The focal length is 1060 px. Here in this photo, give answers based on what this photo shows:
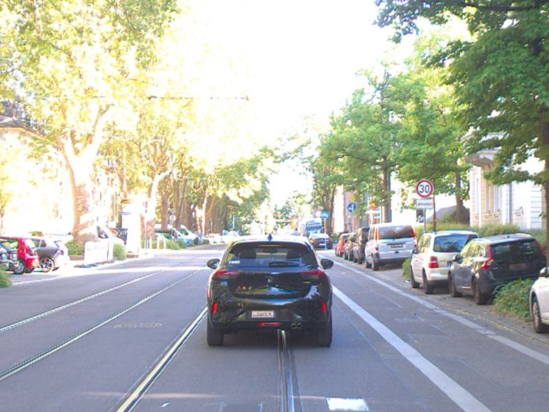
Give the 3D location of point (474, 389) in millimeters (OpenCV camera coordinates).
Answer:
(2036, 1783, 10649)

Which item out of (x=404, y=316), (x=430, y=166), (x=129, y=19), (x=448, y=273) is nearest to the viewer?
(x=404, y=316)

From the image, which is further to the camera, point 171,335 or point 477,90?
point 477,90

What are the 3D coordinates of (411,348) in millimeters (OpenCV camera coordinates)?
(1873, 1849, 14241)

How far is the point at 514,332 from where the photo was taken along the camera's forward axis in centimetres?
1770

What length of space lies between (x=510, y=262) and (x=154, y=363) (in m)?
12.5

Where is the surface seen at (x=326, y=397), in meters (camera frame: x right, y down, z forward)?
(0.48, 1.71, 9.85)

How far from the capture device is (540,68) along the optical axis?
1837 centimetres

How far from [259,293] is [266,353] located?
0.74 meters

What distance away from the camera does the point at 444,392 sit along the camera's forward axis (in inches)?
405

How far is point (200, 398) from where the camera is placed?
32.0 feet

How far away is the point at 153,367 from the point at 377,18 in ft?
35.9

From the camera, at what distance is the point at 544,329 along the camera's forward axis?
17.3 m

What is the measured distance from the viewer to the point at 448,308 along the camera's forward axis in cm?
2330

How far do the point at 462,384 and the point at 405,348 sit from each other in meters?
3.28

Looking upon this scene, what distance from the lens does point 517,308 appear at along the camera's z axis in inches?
795

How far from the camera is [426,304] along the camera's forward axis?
2401cm

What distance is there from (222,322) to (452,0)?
34.9 ft

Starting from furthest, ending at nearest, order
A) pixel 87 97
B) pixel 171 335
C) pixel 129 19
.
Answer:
pixel 87 97 → pixel 129 19 → pixel 171 335

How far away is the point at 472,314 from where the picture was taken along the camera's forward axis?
2125 cm

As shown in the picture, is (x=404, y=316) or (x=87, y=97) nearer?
(x=404, y=316)

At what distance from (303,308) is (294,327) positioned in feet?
1.03

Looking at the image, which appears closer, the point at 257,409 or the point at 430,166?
the point at 257,409
